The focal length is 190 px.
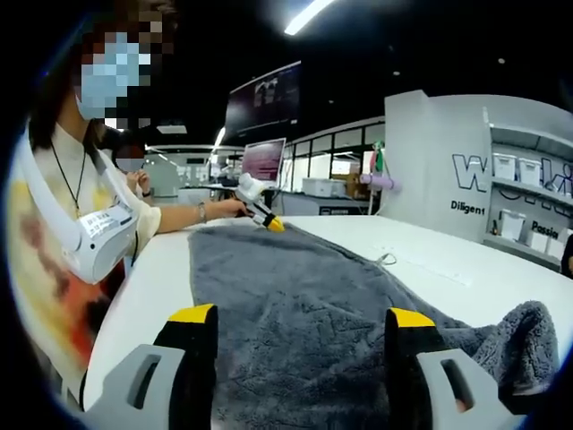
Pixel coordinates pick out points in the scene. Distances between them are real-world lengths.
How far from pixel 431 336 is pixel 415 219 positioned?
2.804 meters

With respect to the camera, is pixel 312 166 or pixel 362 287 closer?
pixel 362 287

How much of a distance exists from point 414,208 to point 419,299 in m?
2.603

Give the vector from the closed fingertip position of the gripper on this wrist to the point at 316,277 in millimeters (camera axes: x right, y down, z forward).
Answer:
(19, 29, 162)

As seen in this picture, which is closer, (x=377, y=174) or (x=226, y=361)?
(x=226, y=361)

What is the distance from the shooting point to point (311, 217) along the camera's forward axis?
0.909 m

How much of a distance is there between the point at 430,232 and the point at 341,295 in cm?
83.1

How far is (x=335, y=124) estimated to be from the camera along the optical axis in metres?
4.180

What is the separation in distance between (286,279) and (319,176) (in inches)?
200.18

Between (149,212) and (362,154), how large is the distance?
13.665 feet

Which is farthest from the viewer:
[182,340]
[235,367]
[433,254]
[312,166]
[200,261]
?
[312,166]

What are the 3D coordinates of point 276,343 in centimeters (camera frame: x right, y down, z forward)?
(-2.0, 11.1, 15.0)

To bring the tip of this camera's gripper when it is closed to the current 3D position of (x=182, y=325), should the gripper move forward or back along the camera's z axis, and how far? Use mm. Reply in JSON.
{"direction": "back", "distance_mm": 53}

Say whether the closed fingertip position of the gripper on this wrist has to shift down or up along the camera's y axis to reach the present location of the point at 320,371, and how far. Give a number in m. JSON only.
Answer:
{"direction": "down", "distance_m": 0.066}

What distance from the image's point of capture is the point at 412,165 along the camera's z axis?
2297 millimetres

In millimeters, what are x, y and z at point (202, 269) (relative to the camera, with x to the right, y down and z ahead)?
(-160, 77, 286)

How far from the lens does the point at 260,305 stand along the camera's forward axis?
0.681 ft

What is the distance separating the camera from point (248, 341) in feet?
0.489

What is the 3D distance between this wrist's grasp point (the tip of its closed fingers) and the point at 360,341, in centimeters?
8.1

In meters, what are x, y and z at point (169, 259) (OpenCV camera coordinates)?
(-0.253, 0.071, 0.309)

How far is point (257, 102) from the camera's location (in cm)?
86.4

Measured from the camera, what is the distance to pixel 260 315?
0.616 feet

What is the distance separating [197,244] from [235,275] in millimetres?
183

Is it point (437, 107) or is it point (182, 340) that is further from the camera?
point (437, 107)

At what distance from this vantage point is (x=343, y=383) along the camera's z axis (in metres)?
0.106

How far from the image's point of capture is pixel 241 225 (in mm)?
636

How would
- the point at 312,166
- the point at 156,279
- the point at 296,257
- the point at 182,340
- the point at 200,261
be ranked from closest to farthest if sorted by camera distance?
the point at 182,340 < the point at 156,279 < the point at 200,261 < the point at 296,257 < the point at 312,166
